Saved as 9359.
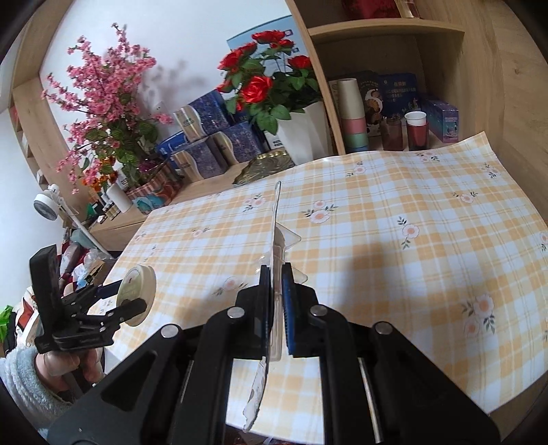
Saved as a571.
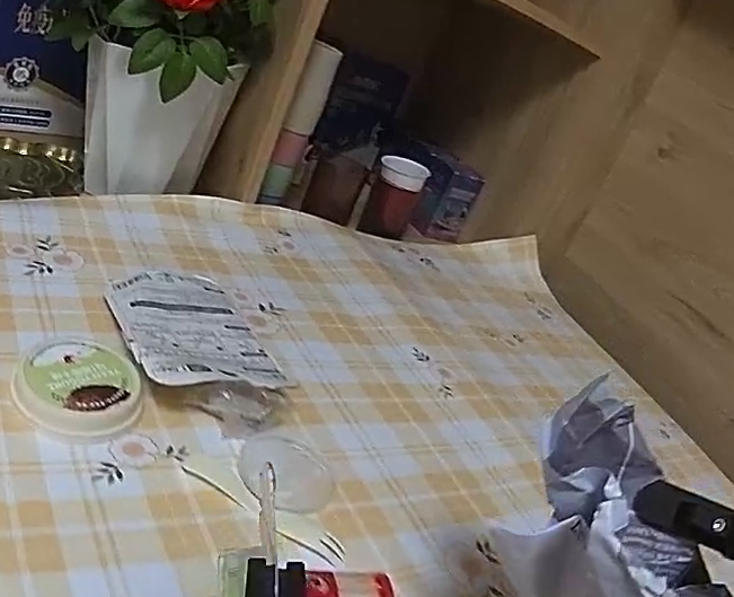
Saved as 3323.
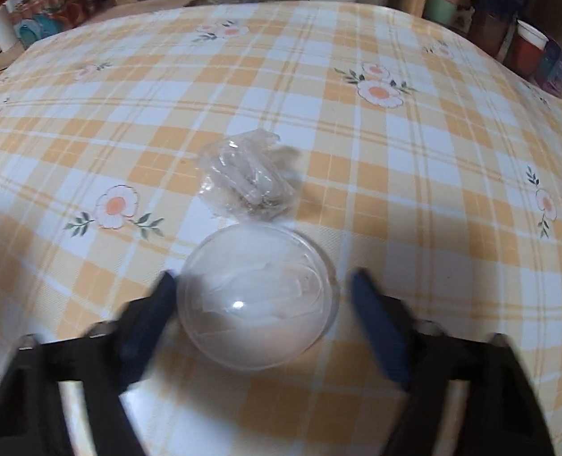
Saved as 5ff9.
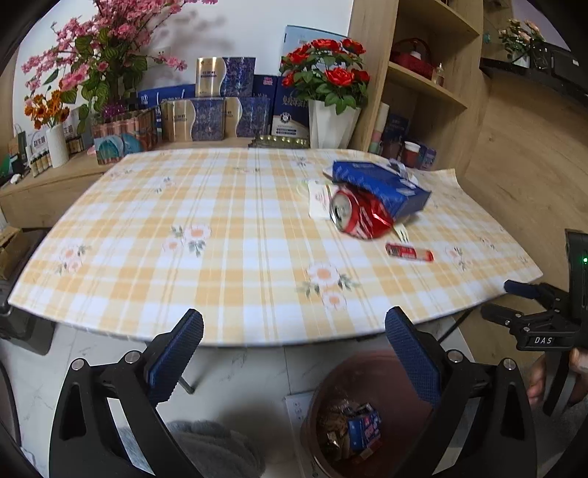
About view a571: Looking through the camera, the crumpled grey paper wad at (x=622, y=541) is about 10 inches away.
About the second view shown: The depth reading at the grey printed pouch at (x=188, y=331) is 19 inches.
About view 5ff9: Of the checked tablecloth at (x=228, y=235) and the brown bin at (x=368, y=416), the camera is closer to the checked tablecloth.
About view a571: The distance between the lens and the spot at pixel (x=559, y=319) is 36 inches.
